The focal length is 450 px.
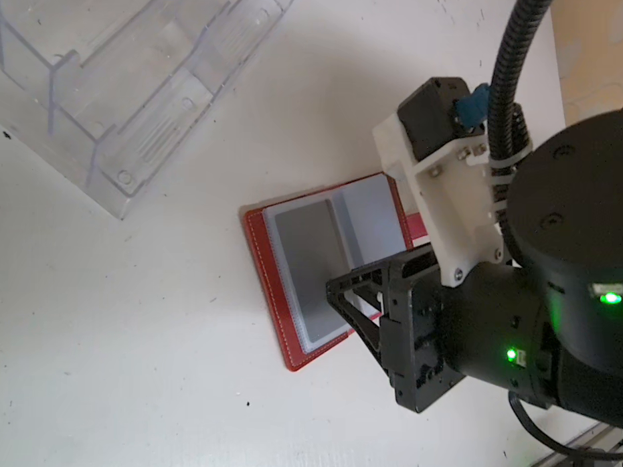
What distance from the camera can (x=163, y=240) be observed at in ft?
0.852

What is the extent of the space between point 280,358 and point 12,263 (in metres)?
0.156

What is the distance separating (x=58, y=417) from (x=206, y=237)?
0.377ft

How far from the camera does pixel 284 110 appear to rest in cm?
33.2

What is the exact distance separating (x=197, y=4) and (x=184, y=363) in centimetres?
21.1

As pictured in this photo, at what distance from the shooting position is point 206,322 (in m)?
0.267

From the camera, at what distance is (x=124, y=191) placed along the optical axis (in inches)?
9.68

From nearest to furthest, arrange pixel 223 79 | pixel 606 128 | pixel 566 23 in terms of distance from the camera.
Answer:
pixel 606 128
pixel 223 79
pixel 566 23

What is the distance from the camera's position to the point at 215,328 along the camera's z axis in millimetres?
270

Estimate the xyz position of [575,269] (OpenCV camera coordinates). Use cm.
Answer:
(7.5, 1.0, 12.3)

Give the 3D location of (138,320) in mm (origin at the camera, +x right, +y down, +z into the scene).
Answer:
(-92, 44, 243)

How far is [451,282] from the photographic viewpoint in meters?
0.223

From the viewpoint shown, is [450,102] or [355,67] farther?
[355,67]

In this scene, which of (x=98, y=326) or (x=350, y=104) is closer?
(x=98, y=326)

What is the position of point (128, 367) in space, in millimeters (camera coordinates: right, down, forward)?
(-95, 66, 236)

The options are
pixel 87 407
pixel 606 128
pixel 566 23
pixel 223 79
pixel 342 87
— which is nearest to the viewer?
pixel 606 128

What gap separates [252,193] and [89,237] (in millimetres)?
104

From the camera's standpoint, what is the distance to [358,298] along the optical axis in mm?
307

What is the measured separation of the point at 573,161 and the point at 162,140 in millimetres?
215

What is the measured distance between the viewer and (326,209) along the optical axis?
1.093 ft

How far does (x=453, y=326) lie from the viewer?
225 millimetres

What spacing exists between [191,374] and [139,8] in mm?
201
